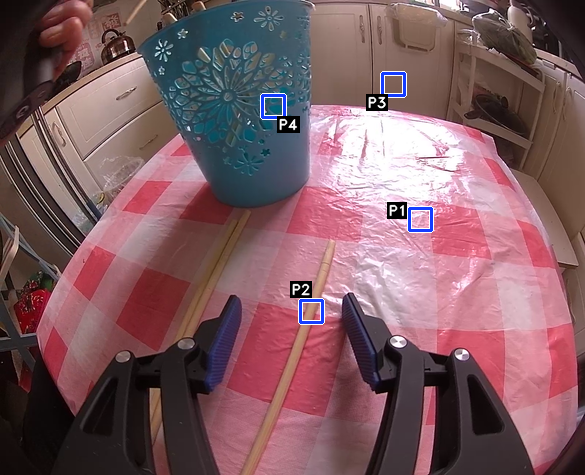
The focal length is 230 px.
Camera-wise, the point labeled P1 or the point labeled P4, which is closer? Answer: Going with the point labeled P4.
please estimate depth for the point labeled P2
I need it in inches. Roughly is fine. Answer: It's about 5 in away.
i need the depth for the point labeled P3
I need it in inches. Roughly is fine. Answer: Looks like 29 in.
